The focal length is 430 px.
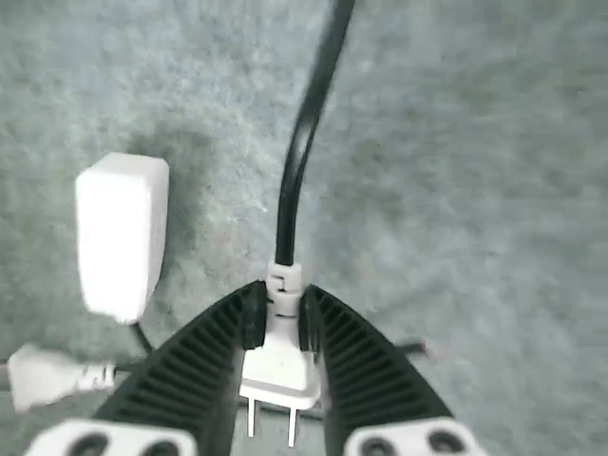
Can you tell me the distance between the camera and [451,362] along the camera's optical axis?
17.2 centimetres

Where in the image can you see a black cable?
[280,365]

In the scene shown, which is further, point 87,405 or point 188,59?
point 87,405

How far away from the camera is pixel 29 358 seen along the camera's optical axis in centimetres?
17.8

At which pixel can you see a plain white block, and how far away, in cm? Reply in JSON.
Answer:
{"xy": [122, 233], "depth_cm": 14.4}

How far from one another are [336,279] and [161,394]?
0.299 feet

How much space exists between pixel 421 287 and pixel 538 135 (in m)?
0.07

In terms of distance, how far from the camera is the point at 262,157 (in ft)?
0.50

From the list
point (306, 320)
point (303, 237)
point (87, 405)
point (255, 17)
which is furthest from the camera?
point (87, 405)

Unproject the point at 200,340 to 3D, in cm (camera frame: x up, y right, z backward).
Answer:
(-2.5, -2.5, -9.7)

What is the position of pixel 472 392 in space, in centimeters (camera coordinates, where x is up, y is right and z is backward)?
(-6.7, 6.5, -17.5)

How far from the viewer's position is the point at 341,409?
0.08 meters

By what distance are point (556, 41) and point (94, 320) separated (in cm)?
19.7

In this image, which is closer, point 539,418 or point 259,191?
point 259,191

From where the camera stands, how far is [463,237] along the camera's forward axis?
0.16 meters

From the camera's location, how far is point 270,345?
11.7 cm

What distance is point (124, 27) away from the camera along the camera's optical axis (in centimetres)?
14.3

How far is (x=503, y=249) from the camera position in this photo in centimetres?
15.8
